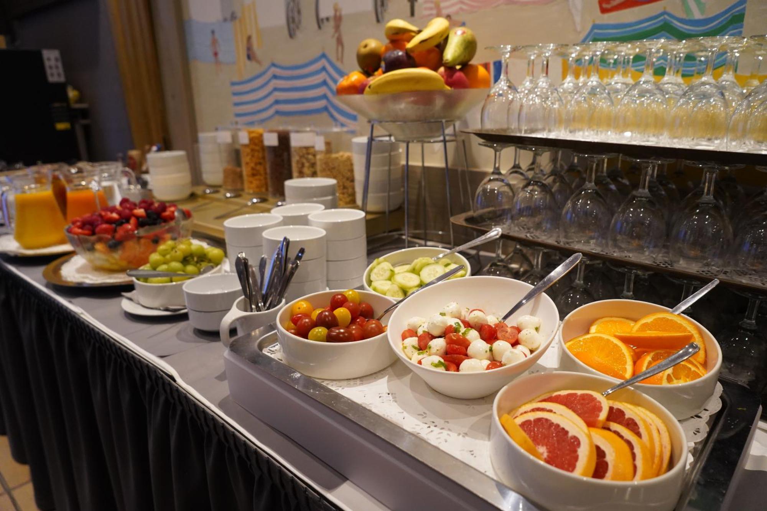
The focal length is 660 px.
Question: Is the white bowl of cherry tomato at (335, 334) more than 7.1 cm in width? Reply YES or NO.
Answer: YES.

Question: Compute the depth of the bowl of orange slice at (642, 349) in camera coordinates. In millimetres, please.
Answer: 903 mm.

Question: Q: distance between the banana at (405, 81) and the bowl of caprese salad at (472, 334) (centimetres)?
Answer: 65.4 cm.

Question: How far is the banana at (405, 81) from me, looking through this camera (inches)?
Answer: 53.8 in.

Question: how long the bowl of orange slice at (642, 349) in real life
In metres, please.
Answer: 0.223 m.

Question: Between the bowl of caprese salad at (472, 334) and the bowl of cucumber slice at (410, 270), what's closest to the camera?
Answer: The bowl of caprese salad.

